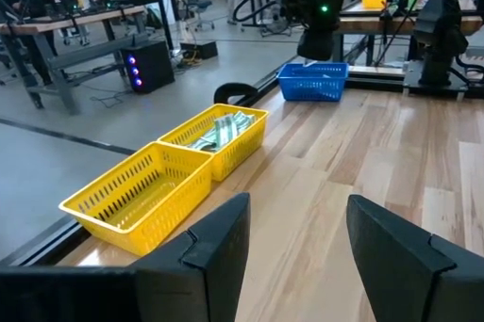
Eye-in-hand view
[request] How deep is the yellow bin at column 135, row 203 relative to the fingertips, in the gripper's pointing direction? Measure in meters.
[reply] 0.274
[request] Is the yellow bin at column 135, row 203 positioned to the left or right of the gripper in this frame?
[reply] left
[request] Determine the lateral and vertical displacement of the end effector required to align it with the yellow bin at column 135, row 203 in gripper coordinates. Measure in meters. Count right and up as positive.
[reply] -0.202, -0.143
